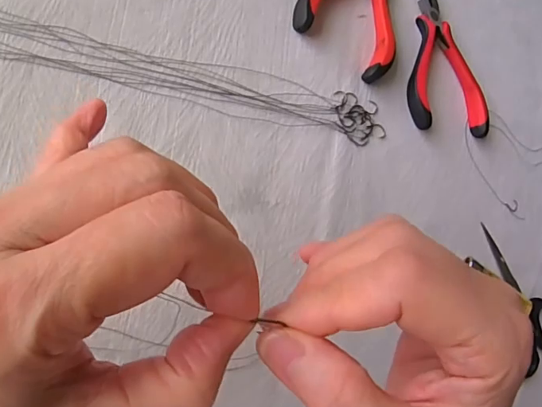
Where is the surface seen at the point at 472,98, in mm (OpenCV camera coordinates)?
(151, -81, 338)

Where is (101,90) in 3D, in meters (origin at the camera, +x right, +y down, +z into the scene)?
(-0.086, -0.062, 0.241)

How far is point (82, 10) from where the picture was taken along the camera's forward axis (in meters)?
0.241

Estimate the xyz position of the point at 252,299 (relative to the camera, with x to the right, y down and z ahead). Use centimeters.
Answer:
(-0.4, 2.3, 11.7)

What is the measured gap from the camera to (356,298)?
0.396 feet

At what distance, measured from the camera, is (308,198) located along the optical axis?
0.938 feet

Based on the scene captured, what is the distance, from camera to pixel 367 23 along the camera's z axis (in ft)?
1.027

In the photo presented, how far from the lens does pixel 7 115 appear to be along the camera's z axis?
224 mm

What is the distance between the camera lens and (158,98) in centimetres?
25.5

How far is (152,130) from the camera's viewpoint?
0.826 ft

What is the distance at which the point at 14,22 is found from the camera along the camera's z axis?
226 millimetres

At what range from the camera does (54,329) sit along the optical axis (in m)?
0.081
